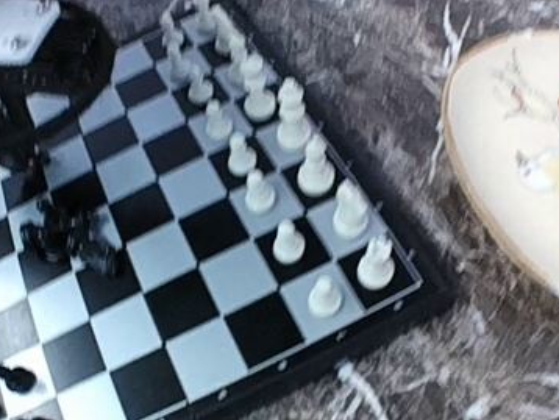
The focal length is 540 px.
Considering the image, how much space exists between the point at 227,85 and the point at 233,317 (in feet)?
0.512

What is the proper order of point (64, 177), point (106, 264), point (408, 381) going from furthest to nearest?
1. point (64, 177)
2. point (106, 264)
3. point (408, 381)

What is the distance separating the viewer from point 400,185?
309 millimetres

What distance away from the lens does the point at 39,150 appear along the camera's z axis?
33.1cm

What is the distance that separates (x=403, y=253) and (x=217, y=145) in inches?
4.91

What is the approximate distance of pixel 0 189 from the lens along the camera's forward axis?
1.045 ft

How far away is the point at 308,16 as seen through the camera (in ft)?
1.284

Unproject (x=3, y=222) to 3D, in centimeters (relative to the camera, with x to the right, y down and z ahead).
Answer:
(-17.2, 0.5, 30.5)

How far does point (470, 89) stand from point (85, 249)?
0.247 metres

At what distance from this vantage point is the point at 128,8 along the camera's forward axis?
1.395 feet

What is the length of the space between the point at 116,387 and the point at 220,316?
64 mm

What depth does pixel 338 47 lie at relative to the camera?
0.371 meters

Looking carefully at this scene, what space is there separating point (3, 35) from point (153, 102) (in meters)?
0.134

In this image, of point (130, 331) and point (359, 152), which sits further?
point (359, 152)

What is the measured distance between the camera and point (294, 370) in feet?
0.802

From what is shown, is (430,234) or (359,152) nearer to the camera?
(430,234)

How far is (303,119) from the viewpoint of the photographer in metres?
0.304

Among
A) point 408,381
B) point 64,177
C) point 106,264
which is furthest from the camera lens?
point 64,177

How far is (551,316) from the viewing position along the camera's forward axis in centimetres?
26.0

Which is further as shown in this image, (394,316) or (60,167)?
(60,167)

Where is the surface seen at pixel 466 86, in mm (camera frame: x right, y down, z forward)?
(116, -78, 316)

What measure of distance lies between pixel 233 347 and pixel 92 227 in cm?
11.1

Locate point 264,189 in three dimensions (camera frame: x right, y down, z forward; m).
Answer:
(-0.008, -0.011, 0.286)
